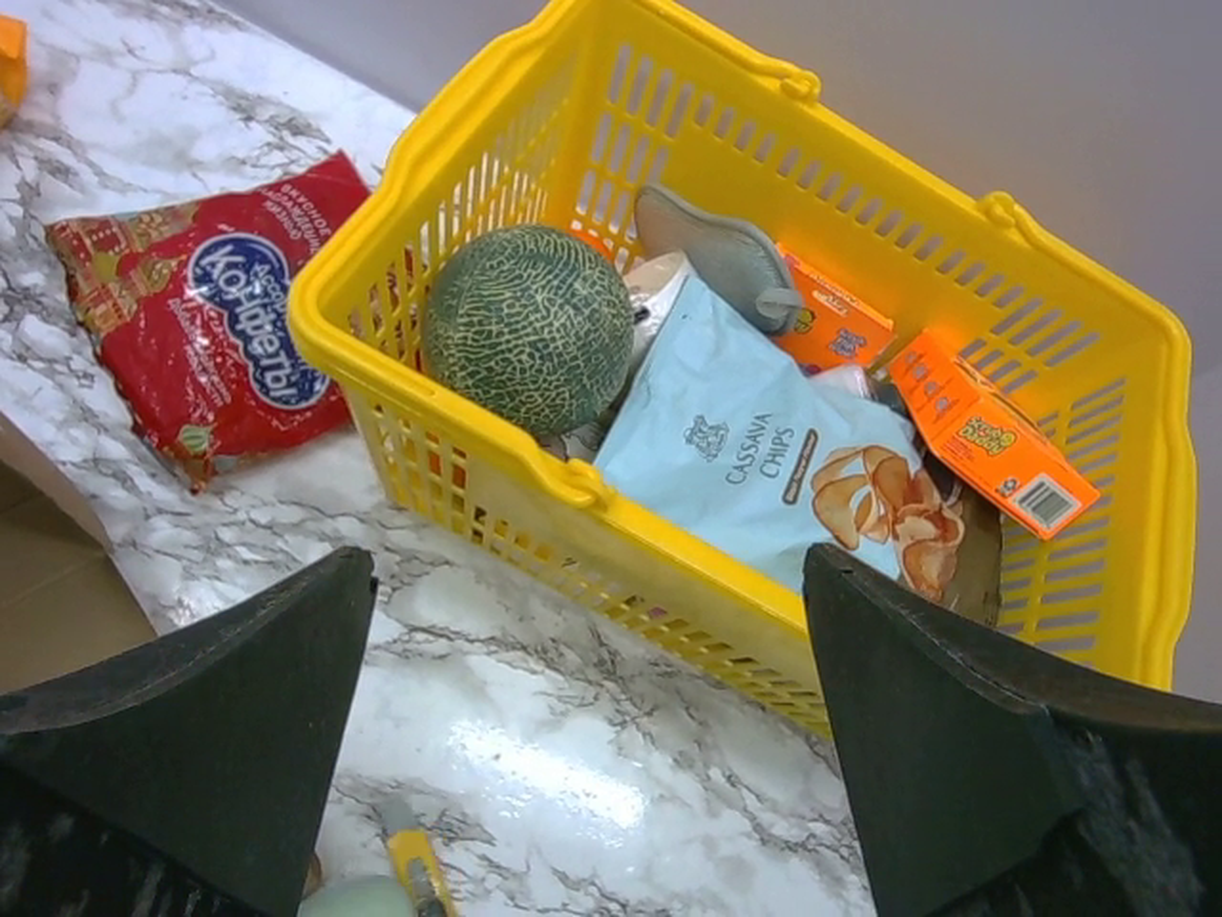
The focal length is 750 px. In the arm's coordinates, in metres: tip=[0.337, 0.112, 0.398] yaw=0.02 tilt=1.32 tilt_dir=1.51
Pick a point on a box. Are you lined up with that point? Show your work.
Box: at (969, 425)
Going straight down, the gripper lands at: (441, 738)
Offset right in the picture ≈ 0.278 m
Offset up in the picture ≈ 0.160 m
Picture right, in the arm's axes = (cos(yaw), sin(yaw)) = (cos(0.02), sin(0.02)) = (1.000, 0.020)
Picture up, in the arm's axes = (-sin(yaw), cos(yaw)) = (-0.020, 1.000)
Move = offset right × picture right + offset up × picture up = 0.278 × (1.000, 0.020) + 0.160 × (-0.020, 1.000) = (0.275, 0.166) m
Goal = tip + move = (0.337, 0.112) + (0.275, 0.166) = (0.612, 0.278) m
Length of the move = √(0.275² + 0.166²) = 0.321 m
Lined up (within 0.02 m)? 0.321 ≥ 0.02, so no
